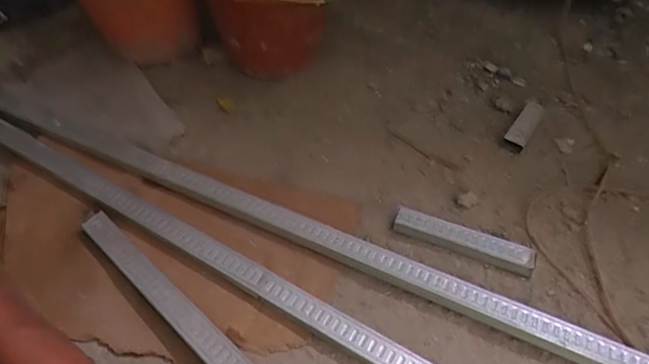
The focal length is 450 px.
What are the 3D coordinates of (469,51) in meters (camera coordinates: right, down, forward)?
(0.275, -0.248, 0.862)

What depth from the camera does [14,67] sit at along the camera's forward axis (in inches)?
39.25

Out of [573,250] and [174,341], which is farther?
[573,250]

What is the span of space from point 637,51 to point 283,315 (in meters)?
0.857

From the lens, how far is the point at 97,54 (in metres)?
0.973

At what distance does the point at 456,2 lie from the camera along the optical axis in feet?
3.250

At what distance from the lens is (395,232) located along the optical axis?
0.638 meters

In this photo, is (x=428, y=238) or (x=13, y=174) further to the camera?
(x=13, y=174)

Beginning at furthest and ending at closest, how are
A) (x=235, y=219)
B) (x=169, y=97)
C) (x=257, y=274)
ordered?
(x=169, y=97) → (x=235, y=219) → (x=257, y=274)

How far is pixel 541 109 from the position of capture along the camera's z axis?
757 millimetres

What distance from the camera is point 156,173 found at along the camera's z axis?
2.310ft

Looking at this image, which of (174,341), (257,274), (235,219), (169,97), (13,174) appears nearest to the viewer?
(174,341)

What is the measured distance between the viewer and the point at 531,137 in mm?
734

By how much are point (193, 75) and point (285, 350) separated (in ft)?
1.836

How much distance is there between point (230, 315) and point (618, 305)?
19.04 inches

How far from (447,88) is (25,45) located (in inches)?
36.39

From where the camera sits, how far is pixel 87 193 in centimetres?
67.9

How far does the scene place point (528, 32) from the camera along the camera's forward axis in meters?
0.903

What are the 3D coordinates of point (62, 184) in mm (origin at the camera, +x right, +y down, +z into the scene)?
(-404, 4, 701)

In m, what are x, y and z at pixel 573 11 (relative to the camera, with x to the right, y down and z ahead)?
(0.508, -0.349, 0.926)

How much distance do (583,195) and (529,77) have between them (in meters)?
0.299

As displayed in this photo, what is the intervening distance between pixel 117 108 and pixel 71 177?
0.178 metres

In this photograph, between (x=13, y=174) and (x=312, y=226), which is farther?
(x=13, y=174)
